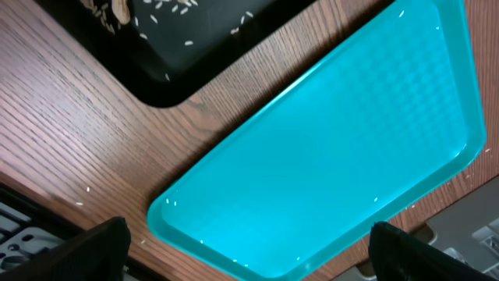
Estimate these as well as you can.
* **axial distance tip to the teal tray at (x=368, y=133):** 9in
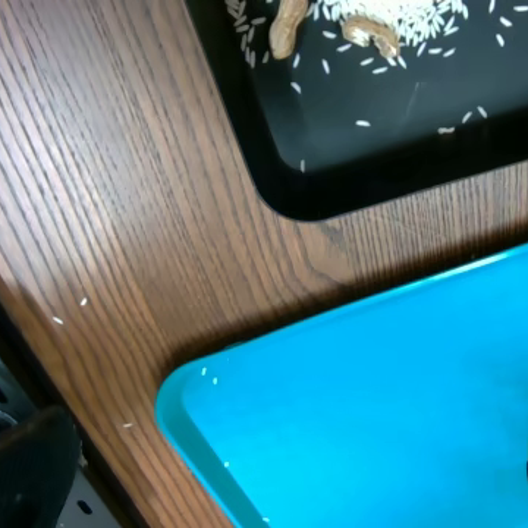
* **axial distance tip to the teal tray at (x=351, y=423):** 7in
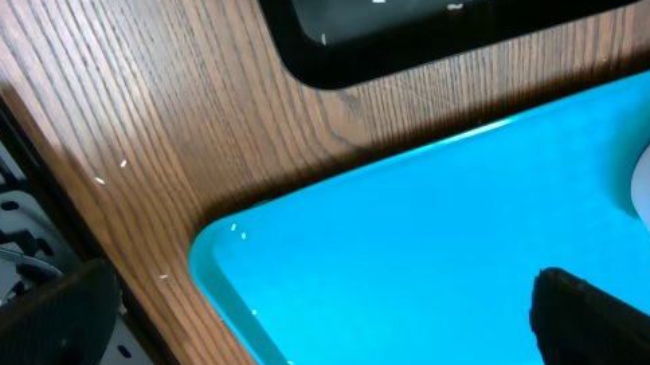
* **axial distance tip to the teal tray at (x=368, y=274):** 7in
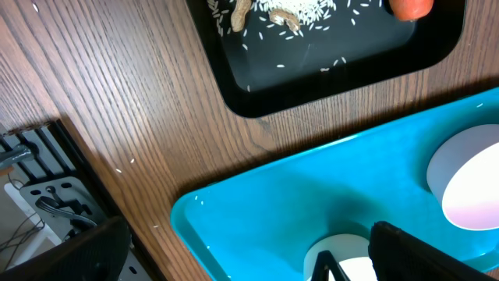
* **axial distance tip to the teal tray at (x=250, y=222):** 7in
